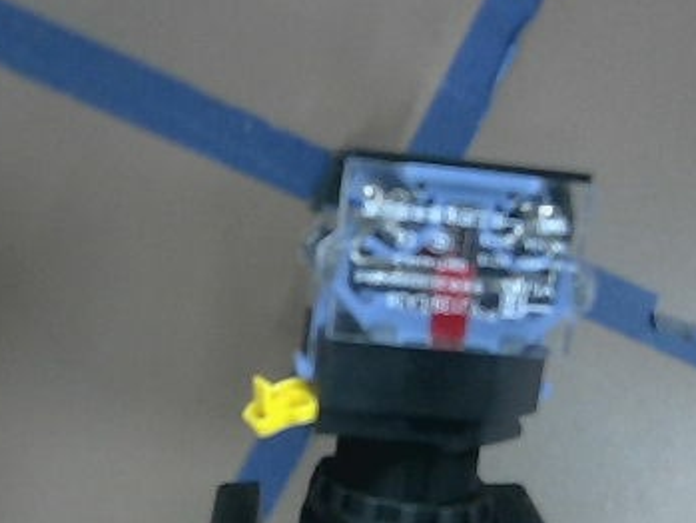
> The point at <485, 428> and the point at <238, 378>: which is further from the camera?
The point at <238, 378>
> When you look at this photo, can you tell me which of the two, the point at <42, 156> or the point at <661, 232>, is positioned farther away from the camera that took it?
The point at <661, 232>
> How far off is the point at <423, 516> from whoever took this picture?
127 mm
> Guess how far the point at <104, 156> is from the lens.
154 mm
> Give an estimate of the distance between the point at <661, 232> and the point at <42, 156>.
112 mm
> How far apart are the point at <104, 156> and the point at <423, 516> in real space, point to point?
77 mm
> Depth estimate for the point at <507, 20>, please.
160 mm
